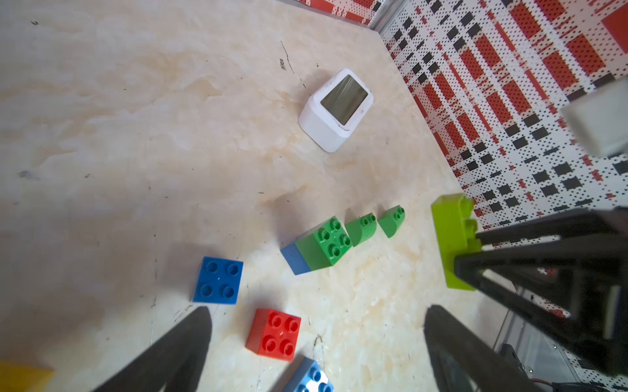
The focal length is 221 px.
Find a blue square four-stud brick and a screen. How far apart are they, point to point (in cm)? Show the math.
Blue square four-stud brick: at (219, 279), depth ≈ 17.5 cm
Screen: at (334, 110), depth ≈ 31.4 cm
Difference in the image plane ≈ 20.3 cm
Depth difference = 31.4 - 17.5 = 13.9 cm
Distance = √(difference in the image plane² + depth difference²) = √(20.3² + 13.9²) = 24.6 cm
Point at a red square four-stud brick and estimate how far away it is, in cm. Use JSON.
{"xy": [273, 333], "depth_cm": 18.2}
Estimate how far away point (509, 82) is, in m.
0.469
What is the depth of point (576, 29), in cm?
38.8
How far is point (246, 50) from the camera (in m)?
0.332
